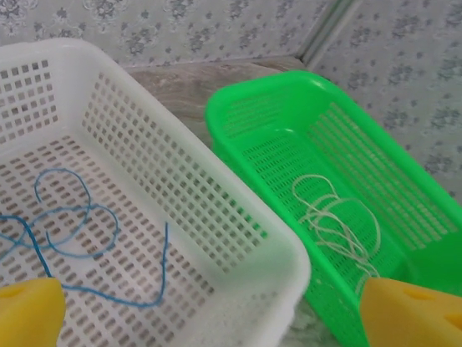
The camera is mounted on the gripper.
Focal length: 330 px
How far does the TCP still need to travel forward to reach the level of the white basket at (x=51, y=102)? [meters] Just the number. 0.30
Tell me whether the white basket sits left of the fingers. Reply YES or NO. YES
